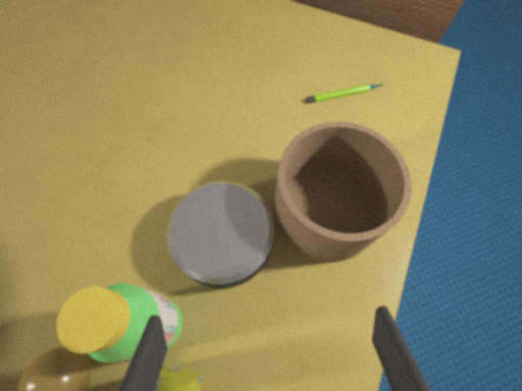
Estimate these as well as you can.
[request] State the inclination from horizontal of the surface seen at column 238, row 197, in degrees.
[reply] 0
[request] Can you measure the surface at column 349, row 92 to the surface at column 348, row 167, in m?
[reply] 0.097
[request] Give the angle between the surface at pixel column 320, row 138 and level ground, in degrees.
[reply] 90
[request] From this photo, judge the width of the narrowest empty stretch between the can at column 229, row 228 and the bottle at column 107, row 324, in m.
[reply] 0.023
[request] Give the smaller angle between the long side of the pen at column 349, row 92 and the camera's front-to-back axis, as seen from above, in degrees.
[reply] 74
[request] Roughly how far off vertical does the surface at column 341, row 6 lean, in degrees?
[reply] 0
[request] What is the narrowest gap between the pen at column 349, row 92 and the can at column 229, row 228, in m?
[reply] 0.126
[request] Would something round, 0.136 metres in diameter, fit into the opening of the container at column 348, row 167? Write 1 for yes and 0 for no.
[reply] 0
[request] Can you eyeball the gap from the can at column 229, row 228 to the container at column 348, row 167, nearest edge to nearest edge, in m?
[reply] 0.005
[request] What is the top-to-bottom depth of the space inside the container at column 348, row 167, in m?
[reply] 0.067
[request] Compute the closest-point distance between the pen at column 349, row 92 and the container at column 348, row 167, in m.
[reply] 0.074
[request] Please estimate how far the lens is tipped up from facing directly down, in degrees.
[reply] 23
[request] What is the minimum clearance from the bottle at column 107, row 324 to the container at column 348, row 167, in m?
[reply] 0.104
